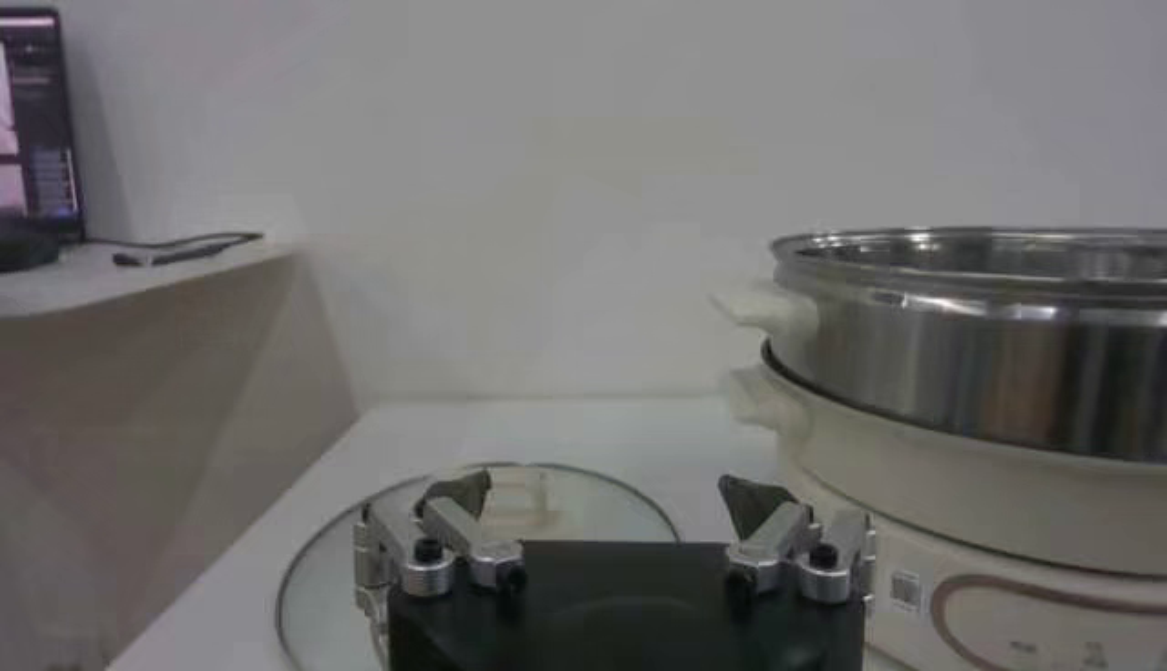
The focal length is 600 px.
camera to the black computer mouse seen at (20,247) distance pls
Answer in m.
0.500 metres
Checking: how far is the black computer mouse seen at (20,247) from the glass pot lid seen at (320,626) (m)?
0.415 metres
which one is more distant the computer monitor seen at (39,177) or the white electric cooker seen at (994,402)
the computer monitor
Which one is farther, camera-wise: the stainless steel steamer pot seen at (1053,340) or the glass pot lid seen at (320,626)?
the glass pot lid
